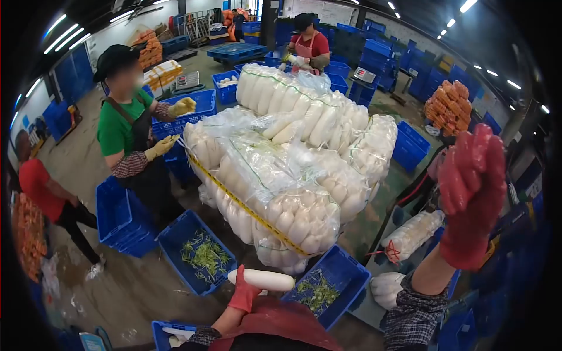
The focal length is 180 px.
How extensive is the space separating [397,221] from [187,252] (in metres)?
2.071

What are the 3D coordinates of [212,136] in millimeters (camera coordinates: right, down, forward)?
(-359, -215, 862)

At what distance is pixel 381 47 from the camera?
186.8 centimetres

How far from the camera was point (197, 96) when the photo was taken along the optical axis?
1.563m

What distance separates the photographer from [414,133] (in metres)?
2.280

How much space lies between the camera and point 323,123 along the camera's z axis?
0.902m

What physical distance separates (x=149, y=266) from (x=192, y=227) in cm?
61.0

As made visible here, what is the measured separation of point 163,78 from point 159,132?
2315mm

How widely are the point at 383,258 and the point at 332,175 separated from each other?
1136mm

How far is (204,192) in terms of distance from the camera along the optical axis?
1.242 metres

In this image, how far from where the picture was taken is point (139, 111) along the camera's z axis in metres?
0.644

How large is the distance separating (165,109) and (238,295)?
0.978 m

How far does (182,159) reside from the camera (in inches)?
57.22

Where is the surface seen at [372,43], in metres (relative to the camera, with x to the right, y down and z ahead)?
(1.371, -2.034, 1.875)

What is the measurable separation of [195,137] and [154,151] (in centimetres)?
24.3

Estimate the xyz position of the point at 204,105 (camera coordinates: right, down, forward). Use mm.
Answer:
(-712, -671, 1448)

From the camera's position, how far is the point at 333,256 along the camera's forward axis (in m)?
1.345

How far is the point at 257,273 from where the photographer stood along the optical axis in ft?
1.880
